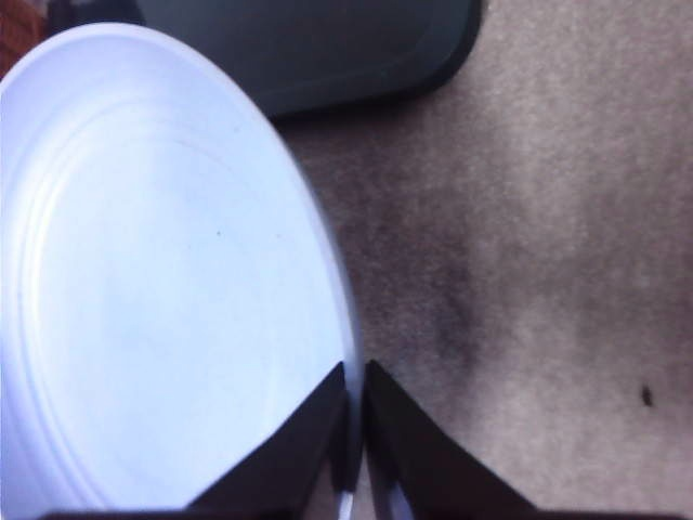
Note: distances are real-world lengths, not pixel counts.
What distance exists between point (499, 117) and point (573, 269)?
0.05 m

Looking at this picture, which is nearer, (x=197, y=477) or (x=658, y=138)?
(x=658, y=138)

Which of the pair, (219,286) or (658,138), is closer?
(658,138)

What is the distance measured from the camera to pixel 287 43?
0.644 ft

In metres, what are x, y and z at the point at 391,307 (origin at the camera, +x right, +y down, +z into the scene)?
(0.013, 0.017, 0.172)

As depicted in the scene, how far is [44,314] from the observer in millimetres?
204

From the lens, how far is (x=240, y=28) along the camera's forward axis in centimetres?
21.1

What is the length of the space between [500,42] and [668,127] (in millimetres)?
55

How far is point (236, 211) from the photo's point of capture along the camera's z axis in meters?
0.15

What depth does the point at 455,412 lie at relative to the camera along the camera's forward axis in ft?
0.52

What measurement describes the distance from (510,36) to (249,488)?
14.3 centimetres

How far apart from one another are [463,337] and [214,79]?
106mm

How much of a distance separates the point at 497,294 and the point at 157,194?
117 mm

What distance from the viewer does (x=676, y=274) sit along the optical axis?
0.13 m

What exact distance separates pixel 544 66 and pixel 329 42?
8.0 cm

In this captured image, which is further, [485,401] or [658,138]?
[485,401]

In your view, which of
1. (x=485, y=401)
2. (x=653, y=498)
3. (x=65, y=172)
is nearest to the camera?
(x=653, y=498)

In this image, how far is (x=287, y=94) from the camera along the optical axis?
0.631 feet

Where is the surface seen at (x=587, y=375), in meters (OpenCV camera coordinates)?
(0.065, 0.033, 0.137)

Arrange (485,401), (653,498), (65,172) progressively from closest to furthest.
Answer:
(653,498), (485,401), (65,172)

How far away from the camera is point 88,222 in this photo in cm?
18.7

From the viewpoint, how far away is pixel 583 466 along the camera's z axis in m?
0.14

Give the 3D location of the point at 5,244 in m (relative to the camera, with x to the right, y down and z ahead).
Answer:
(-0.142, -0.006, 0.199)
